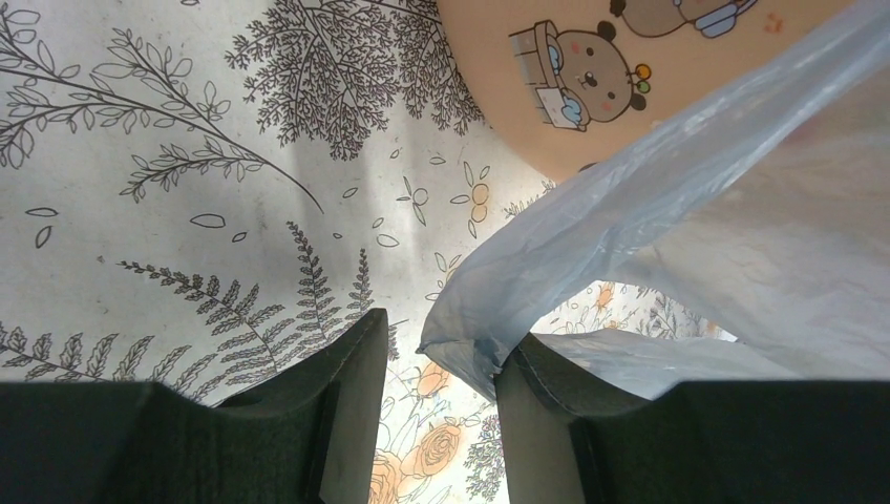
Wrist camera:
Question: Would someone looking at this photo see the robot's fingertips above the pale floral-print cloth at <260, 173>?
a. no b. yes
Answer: a. no

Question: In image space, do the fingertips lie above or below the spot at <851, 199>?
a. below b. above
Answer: a. below

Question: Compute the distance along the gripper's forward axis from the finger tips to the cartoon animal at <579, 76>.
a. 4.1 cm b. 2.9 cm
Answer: a. 4.1 cm

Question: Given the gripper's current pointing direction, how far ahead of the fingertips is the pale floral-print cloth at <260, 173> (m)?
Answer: 0.018 m.

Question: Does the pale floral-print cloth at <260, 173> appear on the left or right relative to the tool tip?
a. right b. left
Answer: b. left

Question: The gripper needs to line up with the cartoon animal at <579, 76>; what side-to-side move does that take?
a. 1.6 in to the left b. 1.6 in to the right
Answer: b. 1.6 in to the right

